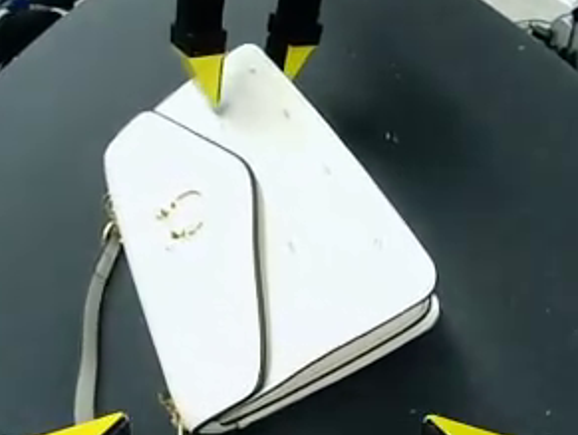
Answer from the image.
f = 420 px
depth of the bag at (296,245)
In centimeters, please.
18.4 centimeters.

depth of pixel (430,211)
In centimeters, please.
23.3 centimeters.

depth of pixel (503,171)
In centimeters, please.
23.0 centimeters.

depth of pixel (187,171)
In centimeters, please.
22.6 centimeters.

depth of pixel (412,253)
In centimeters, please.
16.5 centimeters.

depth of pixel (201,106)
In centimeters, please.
25.1 centimeters.

